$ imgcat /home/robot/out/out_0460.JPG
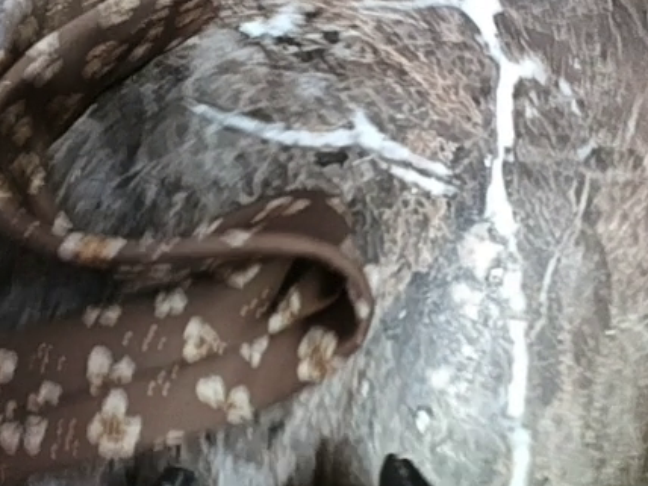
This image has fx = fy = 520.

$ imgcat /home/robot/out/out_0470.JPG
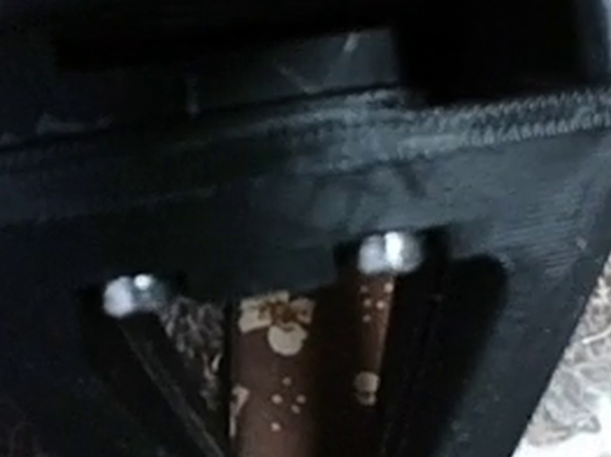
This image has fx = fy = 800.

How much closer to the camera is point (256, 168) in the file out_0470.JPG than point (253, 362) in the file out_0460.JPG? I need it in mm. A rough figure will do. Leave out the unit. 53
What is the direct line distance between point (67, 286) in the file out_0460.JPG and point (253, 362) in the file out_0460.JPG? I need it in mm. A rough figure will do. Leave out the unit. 48
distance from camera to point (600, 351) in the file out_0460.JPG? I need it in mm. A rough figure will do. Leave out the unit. 126
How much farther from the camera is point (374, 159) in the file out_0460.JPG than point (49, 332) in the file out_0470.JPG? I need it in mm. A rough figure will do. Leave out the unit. 71
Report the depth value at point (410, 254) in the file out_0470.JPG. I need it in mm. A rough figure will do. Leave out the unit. 64
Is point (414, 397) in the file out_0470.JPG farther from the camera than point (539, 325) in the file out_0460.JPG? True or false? false
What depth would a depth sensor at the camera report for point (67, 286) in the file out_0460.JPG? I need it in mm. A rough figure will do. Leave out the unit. 112
